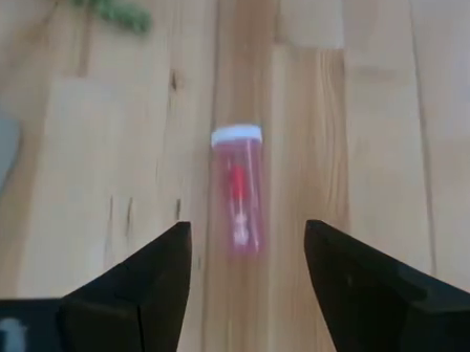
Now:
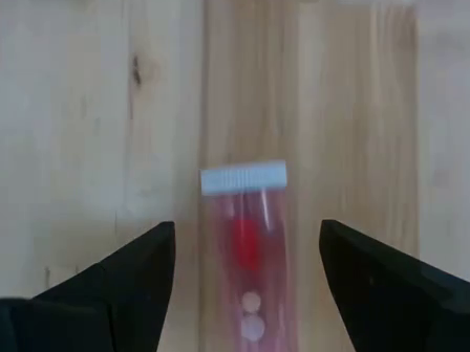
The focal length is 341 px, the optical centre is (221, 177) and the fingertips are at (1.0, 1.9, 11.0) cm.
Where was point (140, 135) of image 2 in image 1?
[174, 119]
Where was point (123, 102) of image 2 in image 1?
[164, 99]
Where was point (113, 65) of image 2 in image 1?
[160, 78]
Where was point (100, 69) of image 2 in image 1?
[152, 80]
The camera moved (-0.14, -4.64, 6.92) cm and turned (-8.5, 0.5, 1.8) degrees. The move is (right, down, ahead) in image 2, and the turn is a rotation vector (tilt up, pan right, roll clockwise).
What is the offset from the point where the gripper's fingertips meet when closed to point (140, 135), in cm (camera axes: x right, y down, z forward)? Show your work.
In image 1: (174, 119)
Lens distortion: small
Without the rotation = (174, 119) rotated by (8.5, -0.5, -1.8) degrees = (166, 67)
Disparity in y = 67 - 135 = -68 px
Pixels from centre = 67 - 177 = -110 px
Depth = (focal length * move down - pixels from centre * move ahead) / disparity = (341 * (-4.64) - (-110) * 6.92) / (-68) = (-1582.24 - (-761.2)) / (-68) = -821.04 / (-68) = 12.1 cm
Right of the camera = (x - centre x) * depth / focal length = (140 - 221) * 12.1 / 341 = -2.9 cm
Down from the camera = (y - centre y) * depth / focal length = (135 - 177) * 12.1 / 341 = -1.5 cm
Offset = (right, down, depth) - fingertips = (-2.9, -1.5, 12.1) - (1.0, 1.9, 11.0) = (-3.9, -3.4, 1.1) cm
Would closing now pinch that exact spot? no
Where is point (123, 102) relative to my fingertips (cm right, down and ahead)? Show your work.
In image 1: (164, 99)
Lens distortion: small
Without the rotation = (164, 99) rotated by (8.5, -0.5, -1.8) degrees = (155, 45)
Disparity in y = 45 - 102 = -57 px
Pixels from centre = 45 - 177 = -132 px
Depth = (focal length * move down - pixels from centre * move ahead) / disparity = (341 * (-4.64) - (-132) * 6.92) / (-57) = (-1582.24 - (-913.44)) / (-57) = -668.8 / (-57) = 11.7 cm
Right of the camera = (x - centre x) * depth / focal length = (123 - 221) * 11.7 / 341 = -3.4 cm
Down from the camera = (y - centre y) * depth / focal length = (102 - 177) * 11.7 / 341 = -2.6 cm
Offset = (right, down, depth) - fingertips = (-3.4, -2.6, 11.7) - (1.0, 1.9, 11.0) = (-4.4, -4.5, 0.7) cm
Would closing now pinch that exact spot? no
